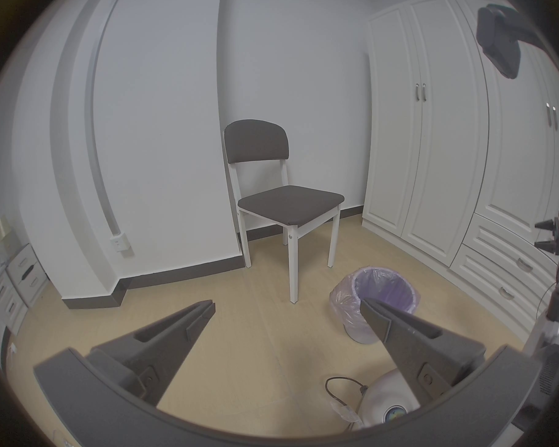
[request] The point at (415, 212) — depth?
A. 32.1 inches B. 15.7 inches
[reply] A.
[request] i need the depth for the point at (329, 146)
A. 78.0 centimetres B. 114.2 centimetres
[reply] B.
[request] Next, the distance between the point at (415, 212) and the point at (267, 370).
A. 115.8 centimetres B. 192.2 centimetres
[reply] A.
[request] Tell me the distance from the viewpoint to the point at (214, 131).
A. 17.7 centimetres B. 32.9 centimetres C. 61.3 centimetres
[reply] C.
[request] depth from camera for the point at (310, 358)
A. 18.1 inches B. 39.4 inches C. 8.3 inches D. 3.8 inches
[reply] A.
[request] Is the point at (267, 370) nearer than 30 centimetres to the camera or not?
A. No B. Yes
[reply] A.
